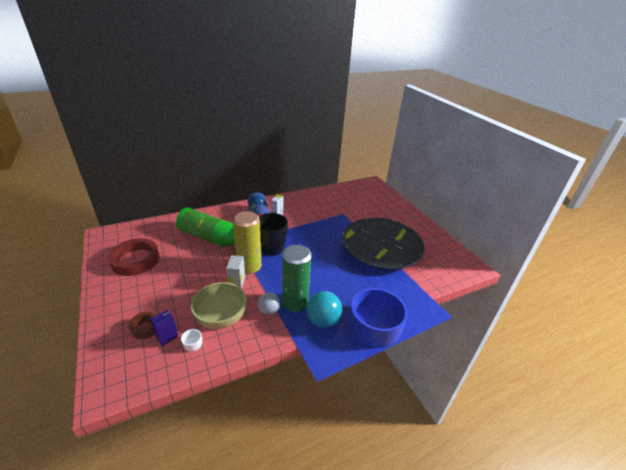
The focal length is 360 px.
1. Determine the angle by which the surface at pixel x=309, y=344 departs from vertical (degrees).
90
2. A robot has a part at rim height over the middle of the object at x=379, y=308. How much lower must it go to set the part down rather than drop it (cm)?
4.2
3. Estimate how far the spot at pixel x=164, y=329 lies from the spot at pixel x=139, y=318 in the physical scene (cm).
7.8
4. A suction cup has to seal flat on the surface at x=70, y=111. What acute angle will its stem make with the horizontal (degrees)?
0
